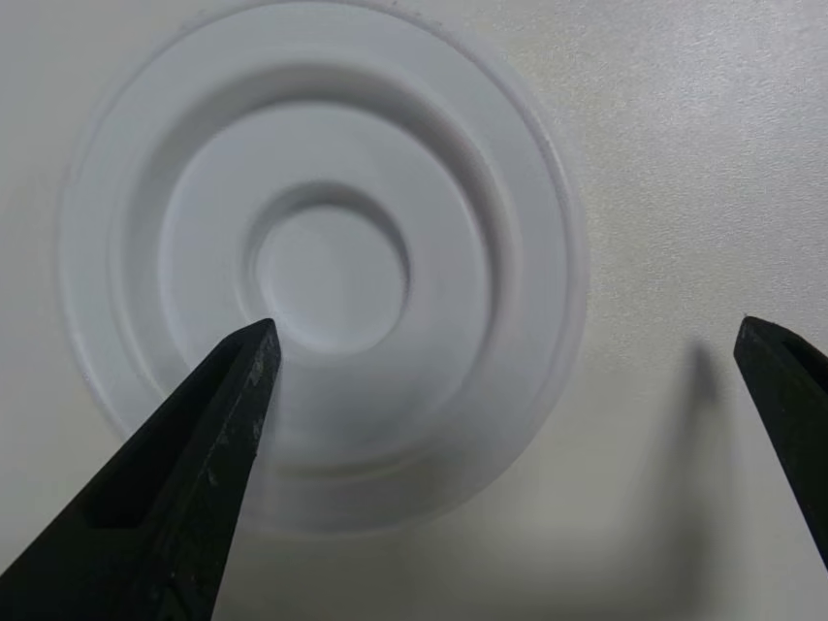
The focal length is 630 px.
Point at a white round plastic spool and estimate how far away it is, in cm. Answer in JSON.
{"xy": [321, 182], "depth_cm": 12.4}
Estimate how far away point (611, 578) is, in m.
0.150
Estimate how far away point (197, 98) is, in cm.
11.6
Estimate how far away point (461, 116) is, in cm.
10.9
